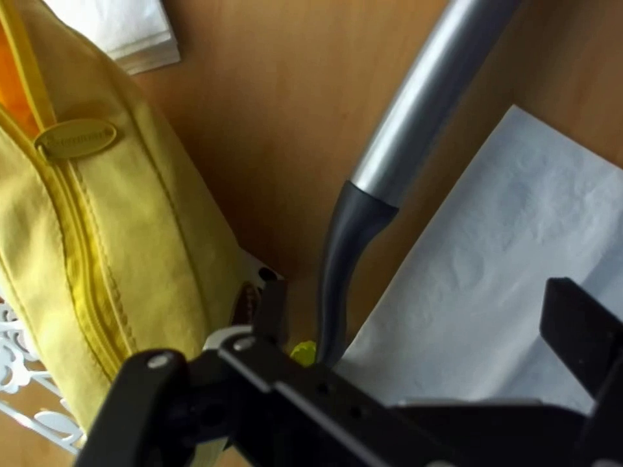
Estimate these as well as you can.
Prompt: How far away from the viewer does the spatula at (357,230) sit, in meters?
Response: 0.190 m.

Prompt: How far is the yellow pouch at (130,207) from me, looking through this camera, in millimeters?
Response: Estimated at 177 mm.

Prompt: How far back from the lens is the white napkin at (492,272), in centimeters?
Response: Close to 21.7 cm.

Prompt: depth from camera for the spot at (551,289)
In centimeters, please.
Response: I'd estimate 15.1 cm.

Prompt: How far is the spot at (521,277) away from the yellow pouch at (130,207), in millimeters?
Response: Looks like 170 mm.

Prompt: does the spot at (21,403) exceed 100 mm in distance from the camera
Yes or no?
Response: yes

